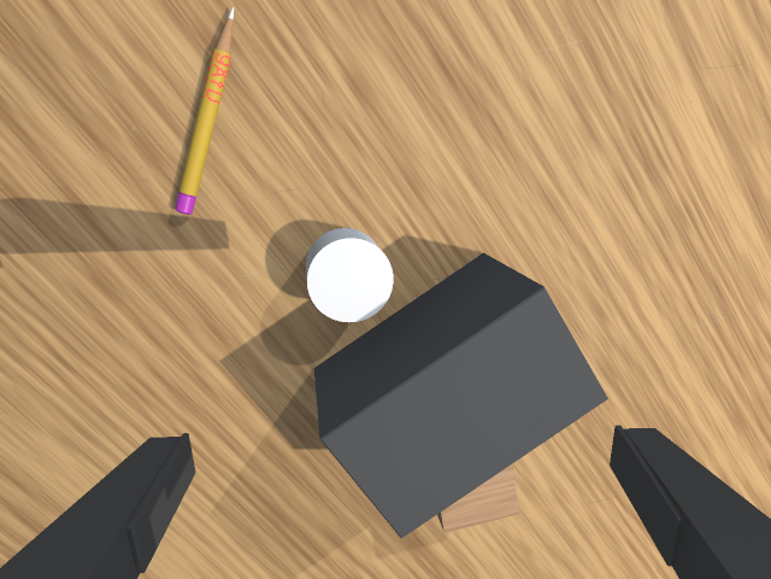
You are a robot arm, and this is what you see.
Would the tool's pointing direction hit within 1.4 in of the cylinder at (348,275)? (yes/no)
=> yes
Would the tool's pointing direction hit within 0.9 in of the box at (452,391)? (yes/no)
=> no
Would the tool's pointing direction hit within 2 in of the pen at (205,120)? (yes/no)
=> no
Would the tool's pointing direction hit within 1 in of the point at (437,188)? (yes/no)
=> no
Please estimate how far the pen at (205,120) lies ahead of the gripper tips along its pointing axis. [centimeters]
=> 15.7 cm
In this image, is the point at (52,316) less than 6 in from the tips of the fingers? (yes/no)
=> no
